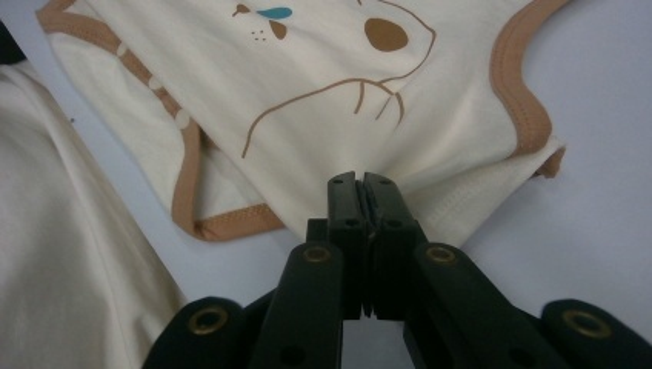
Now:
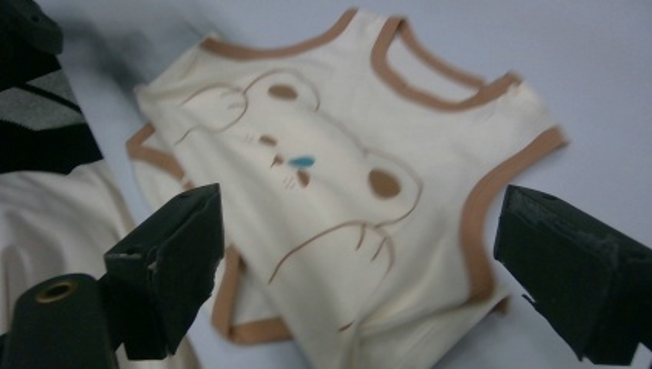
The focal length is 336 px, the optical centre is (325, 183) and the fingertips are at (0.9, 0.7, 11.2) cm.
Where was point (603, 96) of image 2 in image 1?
out of view
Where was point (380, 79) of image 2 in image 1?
out of view
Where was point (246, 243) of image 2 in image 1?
[205, 109]
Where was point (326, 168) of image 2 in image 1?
[309, 18]
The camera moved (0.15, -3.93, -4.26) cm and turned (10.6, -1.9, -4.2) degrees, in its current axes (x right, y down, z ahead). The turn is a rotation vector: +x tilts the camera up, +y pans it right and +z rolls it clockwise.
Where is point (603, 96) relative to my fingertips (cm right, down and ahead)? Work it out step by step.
Match in image 1: out of view, so can't triangulate
Depth by eye ≈ 24.3 cm
Right of the camera ≈ 20.4 cm
Down from the camera ≈ -6.4 cm
From the fingertips = (right, down, depth) - fingertips = (20.4, -6.4, 24.3) - (0.9, 0.7, 11.2) = (19.5, -7.1, 13.1) cm
Is that point where the fingertips would close? no
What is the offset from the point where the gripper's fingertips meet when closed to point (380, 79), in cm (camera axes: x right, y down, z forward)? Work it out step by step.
Match in image 1: out of view, so can't triangulate
Depth by eye ≈ 26.8 cm
Right of the camera = (x - centre x) · depth / focal length = (380 - 325) · 26.8 / 336 = 4.4 cm
Down from the camera = (y - centre y) · depth / focal length = (79 - 183) · 26.8 / 336 = -8.3 cm
From the fingertips = (right, down, depth) - fingertips = (4.4, -8.3, 26.8) - (0.9, 0.7, 11.2) = (3.5, -9.0, 15.6) cm
Is that point where the fingertips would close? no
